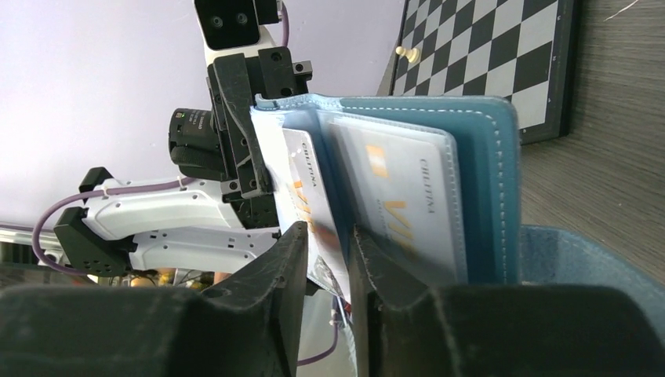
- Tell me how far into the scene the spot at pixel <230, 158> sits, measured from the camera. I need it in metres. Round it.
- 0.26 metres, roughly.
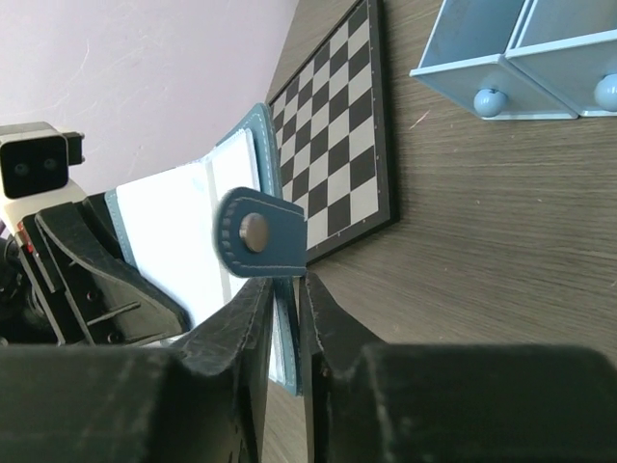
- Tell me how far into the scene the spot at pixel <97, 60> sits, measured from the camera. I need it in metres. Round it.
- 0.68 metres, roughly.
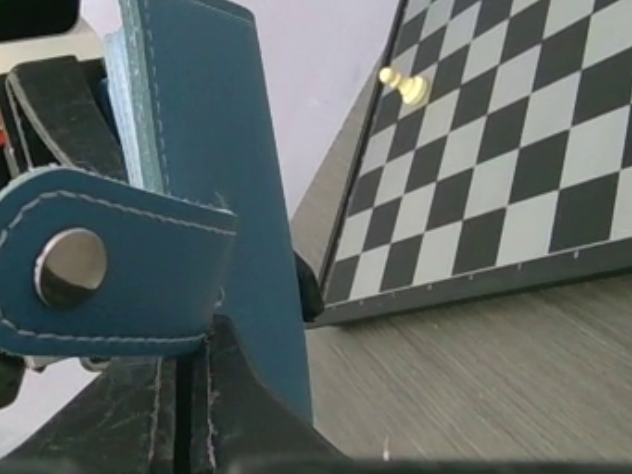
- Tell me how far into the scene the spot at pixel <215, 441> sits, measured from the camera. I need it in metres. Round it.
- 0.08 metres, roughly.
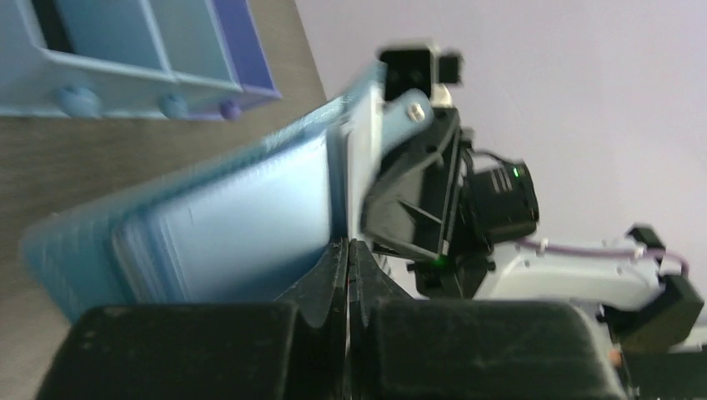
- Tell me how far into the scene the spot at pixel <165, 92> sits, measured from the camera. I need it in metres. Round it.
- 0.25 metres, roughly.
